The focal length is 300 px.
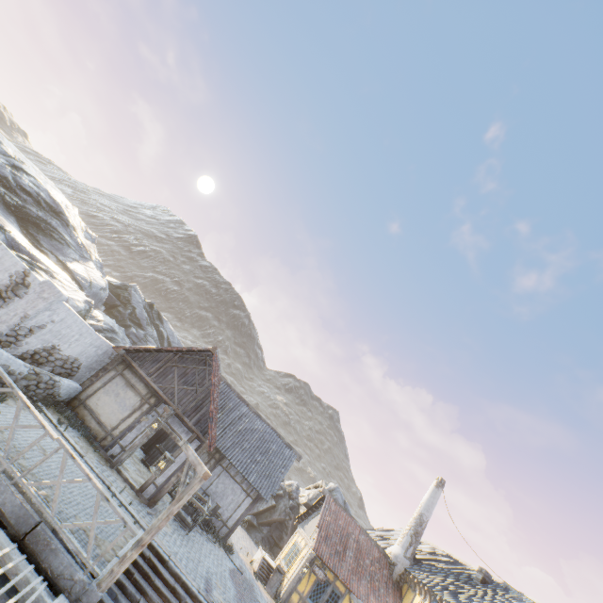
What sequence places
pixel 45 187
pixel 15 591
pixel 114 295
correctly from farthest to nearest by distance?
pixel 114 295, pixel 45 187, pixel 15 591

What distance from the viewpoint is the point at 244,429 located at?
19.1 m

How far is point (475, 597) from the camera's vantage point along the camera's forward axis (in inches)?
617

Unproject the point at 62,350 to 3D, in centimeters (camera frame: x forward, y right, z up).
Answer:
(1146, -908, -188)

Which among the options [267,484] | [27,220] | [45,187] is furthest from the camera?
[45,187]

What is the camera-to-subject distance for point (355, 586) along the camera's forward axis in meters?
17.0

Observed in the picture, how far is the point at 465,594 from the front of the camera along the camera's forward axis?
52.3 feet

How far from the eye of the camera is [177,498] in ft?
24.3

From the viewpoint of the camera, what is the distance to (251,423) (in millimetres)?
19750

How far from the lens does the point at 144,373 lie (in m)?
13.5

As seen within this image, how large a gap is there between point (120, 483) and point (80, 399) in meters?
3.92

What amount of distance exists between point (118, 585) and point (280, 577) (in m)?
12.2

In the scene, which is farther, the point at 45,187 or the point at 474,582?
the point at 45,187

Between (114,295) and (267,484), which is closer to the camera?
(267,484)

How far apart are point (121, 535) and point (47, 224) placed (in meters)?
22.1

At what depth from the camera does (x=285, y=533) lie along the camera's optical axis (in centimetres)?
2412

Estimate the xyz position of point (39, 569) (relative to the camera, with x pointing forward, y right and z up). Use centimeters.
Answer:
(647, -563, -575)

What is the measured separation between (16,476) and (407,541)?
73.4 ft

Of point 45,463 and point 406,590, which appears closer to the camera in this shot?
point 45,463

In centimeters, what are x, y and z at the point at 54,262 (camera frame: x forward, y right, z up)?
(2006, -1646, 260)

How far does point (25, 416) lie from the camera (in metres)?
9.67

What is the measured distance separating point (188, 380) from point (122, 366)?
118 inches

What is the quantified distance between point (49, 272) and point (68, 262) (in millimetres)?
6958
